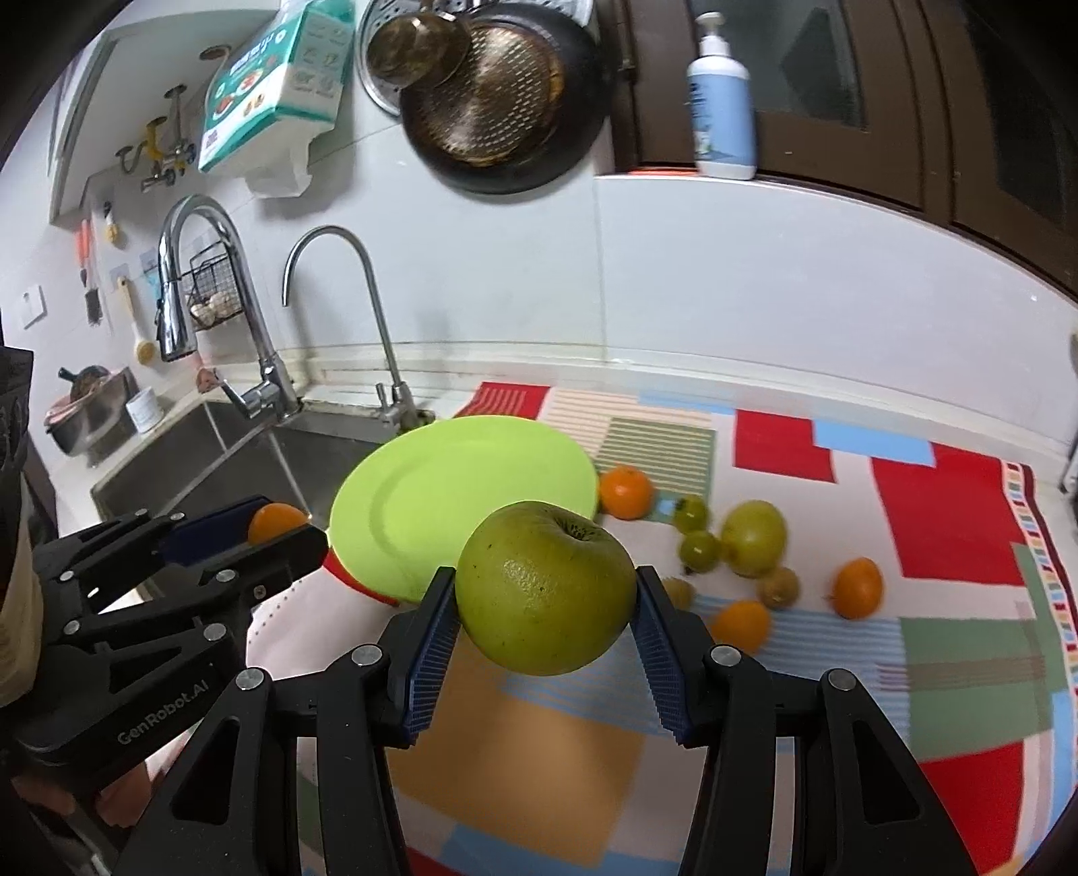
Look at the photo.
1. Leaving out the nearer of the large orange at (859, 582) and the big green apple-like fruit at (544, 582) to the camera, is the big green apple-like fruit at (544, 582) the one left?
no
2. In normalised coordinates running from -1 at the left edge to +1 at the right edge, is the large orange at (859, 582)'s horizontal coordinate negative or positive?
positive
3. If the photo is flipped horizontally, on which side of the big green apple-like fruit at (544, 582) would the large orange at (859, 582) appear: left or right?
left
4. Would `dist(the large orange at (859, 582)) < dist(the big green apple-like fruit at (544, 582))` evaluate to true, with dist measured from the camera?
no
